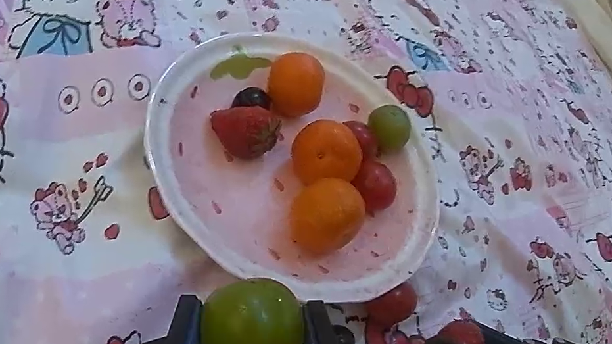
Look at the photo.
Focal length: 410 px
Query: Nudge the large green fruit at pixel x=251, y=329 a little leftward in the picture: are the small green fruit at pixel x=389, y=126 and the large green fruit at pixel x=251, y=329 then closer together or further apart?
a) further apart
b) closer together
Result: a)
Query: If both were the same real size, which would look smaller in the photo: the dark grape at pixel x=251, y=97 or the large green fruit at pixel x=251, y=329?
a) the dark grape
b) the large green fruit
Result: a)
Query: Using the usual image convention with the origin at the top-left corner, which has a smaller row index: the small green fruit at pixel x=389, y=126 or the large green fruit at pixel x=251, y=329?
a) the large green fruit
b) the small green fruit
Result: b)
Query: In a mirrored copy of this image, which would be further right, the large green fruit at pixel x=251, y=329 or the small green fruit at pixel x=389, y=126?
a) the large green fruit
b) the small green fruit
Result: a)
